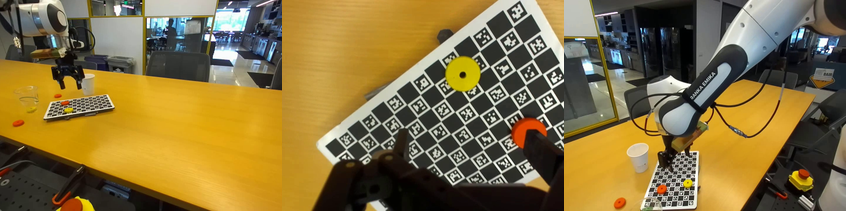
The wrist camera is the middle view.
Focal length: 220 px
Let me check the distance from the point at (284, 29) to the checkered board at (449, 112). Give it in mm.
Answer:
My estimate is 227 millimeters.
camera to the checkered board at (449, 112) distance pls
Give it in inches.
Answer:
9.9 inches.
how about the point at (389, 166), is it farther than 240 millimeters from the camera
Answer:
No
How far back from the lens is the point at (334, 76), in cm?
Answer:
That's 27.7 centimeters.
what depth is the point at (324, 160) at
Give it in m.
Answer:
Roughly 0.306 meters from the viewpoint.
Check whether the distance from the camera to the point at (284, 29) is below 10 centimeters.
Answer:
No
